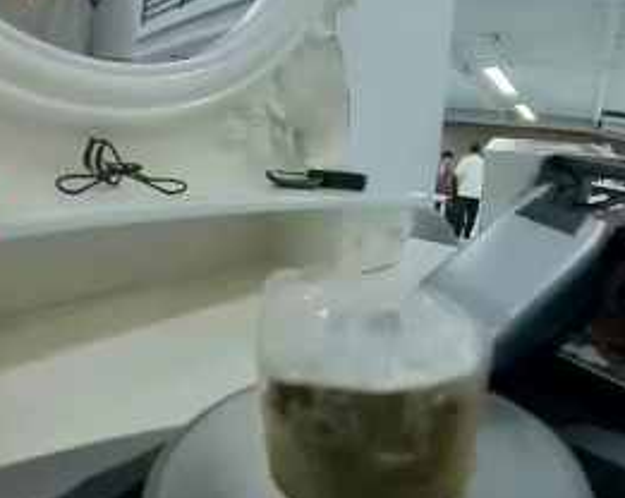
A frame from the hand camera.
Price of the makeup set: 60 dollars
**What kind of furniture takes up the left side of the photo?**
It is a white vanity table with a carved mirror frame and a shelf.

**Tell me the distance between the camera and pixel (94, 396). (Unit: m)**
0.166m.

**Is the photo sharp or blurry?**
It is somewhat blurry, with soft detail throughout.

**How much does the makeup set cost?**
The makeup set costs 60 dollars.

**hey which is further back, the spot seen at (365, 456) or pixel (396, 214)**
Pixel (396, 214).

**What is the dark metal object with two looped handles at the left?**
It looks like an eyelash curler.

**distance camera pixel (381, 61)
(Unit: m)**
0.560m.

